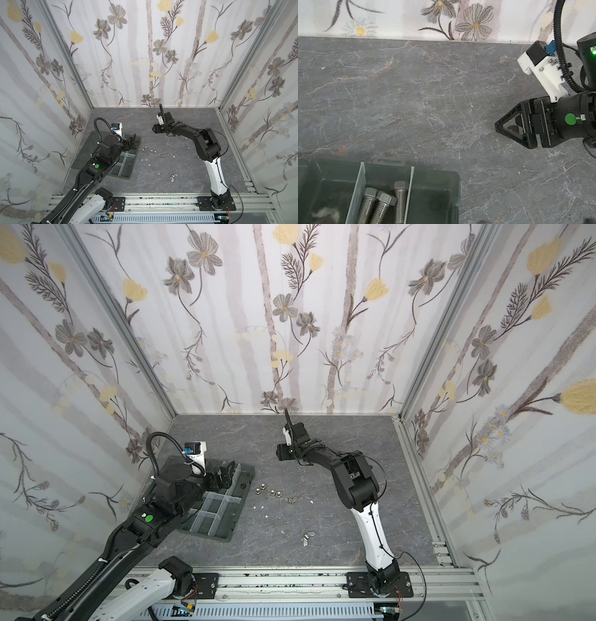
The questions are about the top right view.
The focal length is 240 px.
Which is at less depth: the point at <405, 135> or the point at <438, 179>?
Pretty sure it's the point at <438, 179>.
From where this photo was taken, how far away is the point at <480, 222>?
The depth is 0.361 meters.
Which is further into the scene, the point at <461, 39> or the point at <425, 130>?
The point at <461, 39> is farther.
Using depth, how far is the point at <480, 222> from the point at <317, 60>?
It's about 0.419 meters.
